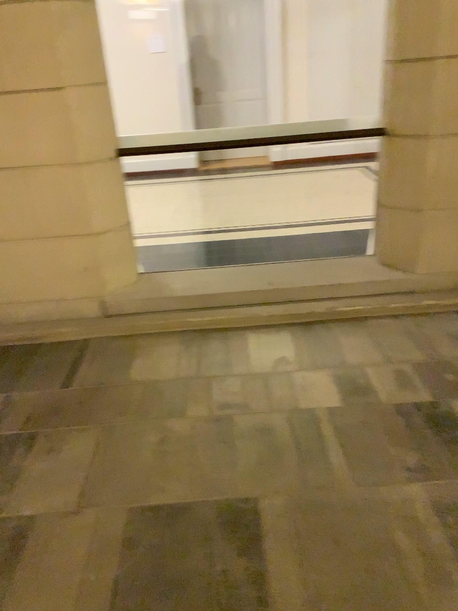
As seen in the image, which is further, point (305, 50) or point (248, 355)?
point (305, 50)

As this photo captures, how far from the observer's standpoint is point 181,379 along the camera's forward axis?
2.46 m

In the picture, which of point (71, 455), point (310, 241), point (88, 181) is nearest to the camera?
point (71, 455)

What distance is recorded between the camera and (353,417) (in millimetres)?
2105

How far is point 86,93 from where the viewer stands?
2.68 metres

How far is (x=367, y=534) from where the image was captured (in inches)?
62.4

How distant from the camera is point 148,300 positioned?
3.08 meters

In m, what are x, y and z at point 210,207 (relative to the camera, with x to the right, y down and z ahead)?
(-0.17, -0.87, 4.87)

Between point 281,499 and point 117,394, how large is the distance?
0.99m

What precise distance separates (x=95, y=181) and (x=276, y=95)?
115cm

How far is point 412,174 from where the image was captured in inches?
114

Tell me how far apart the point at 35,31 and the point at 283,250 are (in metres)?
2.31

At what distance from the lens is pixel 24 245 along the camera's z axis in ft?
9.79

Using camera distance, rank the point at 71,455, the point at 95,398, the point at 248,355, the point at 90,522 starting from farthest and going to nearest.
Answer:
the point at 248,355 → the point at 95,398 → the point at 71,455 → the point at 90,522

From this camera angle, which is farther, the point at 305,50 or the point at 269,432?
the point at 305,50

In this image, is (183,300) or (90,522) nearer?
(90,522)

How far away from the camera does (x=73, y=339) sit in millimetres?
2916

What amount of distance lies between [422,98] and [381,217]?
0.72m

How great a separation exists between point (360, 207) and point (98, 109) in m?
2.55

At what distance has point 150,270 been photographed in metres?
3.70

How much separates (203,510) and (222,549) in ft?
0.55

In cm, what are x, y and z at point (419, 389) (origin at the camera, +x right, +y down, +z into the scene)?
(85, 40, 225)

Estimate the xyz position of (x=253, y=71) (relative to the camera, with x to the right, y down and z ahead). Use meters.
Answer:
(0.14, -1.30, 2.90)
